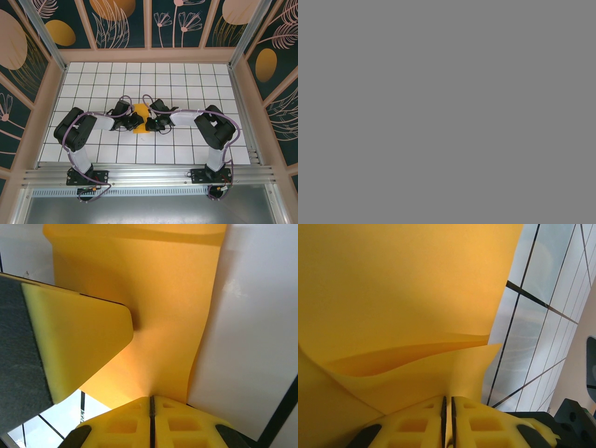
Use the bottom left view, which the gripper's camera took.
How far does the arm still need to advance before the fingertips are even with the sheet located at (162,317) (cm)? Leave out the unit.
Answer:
0.6
